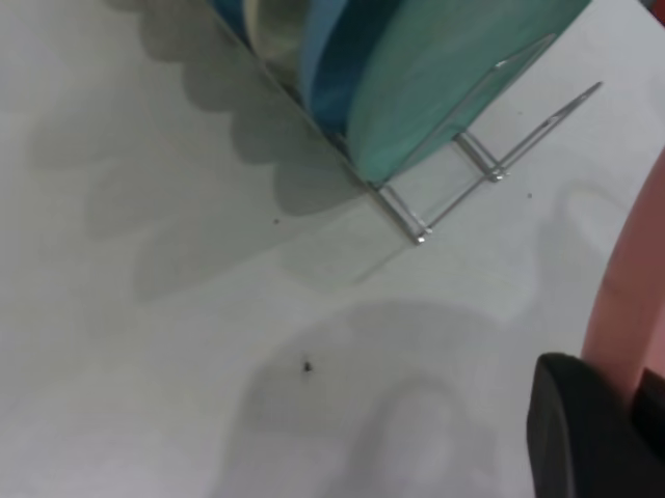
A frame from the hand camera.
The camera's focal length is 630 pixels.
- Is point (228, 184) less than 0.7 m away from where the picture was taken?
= Yes
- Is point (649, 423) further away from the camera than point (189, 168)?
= No
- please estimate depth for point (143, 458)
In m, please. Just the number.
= 0.257
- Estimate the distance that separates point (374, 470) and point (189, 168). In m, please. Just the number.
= 0.172
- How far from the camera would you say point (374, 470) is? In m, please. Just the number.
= 0.294
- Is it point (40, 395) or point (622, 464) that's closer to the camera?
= point (622, 464)
